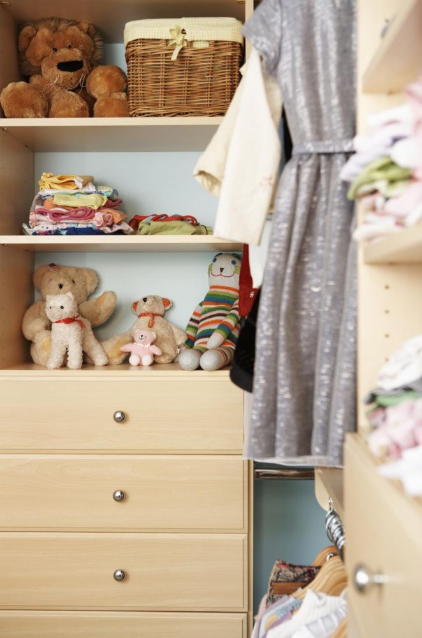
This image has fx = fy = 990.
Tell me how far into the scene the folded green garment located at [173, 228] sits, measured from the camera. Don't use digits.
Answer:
two hundred sixty-five centimetres
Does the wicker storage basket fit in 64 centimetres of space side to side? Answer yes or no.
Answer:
yes
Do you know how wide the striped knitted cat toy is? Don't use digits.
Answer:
thirteen centimetres
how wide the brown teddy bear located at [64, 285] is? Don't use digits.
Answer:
twenty-three centimetres
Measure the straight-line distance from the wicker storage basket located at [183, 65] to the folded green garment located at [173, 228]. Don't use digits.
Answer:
forty-three centimetres
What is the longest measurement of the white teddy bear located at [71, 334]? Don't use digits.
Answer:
twenty-one centimetres
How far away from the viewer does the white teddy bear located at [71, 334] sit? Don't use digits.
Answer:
two hundred sixty-six centimetres
